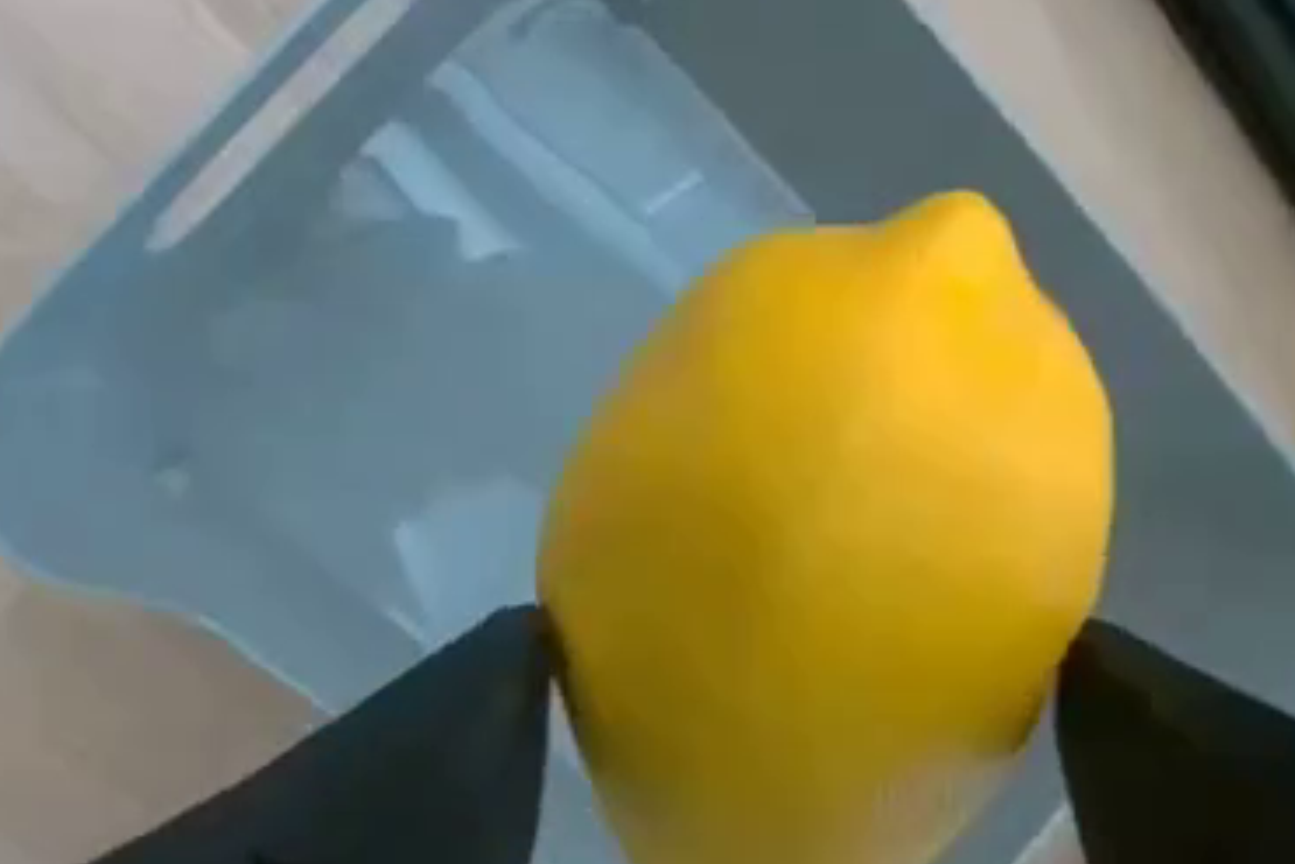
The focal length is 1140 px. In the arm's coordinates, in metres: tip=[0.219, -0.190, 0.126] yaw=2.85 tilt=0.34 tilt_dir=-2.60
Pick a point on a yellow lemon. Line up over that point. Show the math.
Yellow lemon: at (831, 543)
Where the gripper would land: (819, 655)
Gap right in the image ≈ -0.005 m
Gap up in the image ≈ 0.014 m
Image right, in the arm's axes = (cos(yaw), sin(yaw)) = (cos(2.85), sin(2.85)) = (-0.958, 0.287)
Image up, in the arm's axes = (-sin(yaw), cos(yaw)) = (-0.287, -0.958)
Move = gap right × image right + gap up × image up = -0.005 × (-0.958, 0.287) + 0.014 × (-0.287, -0.958) = (0.001, -0.015) m
Goal = tip + move = (0.219, -0.190) + (0.001, -0.015) = (0.220, -0.205) m
Distance to move = √(0.001² + (-0.015)²) = 0.015 m
Lined up before moving (within 0.02 m)? 0.015 < 0.02, so yes
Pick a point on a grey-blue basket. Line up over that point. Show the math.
Grey-blue basket: at (390, 355)
Where the gripper would land: (819, 655)
Gap right in the image ≈ -0.044 m
Gap up in the image ≈ 0.026 m
Image right, in the arm's axes = (cos(yaw), sin(yaw)) = (cos(2.85), sin(2.85)) = (-0.958, 0.287)
Image up, in the arm's axes = (-sin(yaw), cos(yaw)) = (-0.287, -0.958)
Move = gap right × image right + gap up × image up = -0.044 × (-0.958, 0.287) + 0.026 × (-0.287, -0.958) = (0.035, -0.038) m
Goal = tip + move = (0.219, -0.190) + (0.035, -0.038) = (0.254, -0.228) m
Distance to move = √(0.035² + (-0.038)²) = 0.052 m
Lined up before moving (within 0.02 m)? 0.052 ≥ 0.02, so no
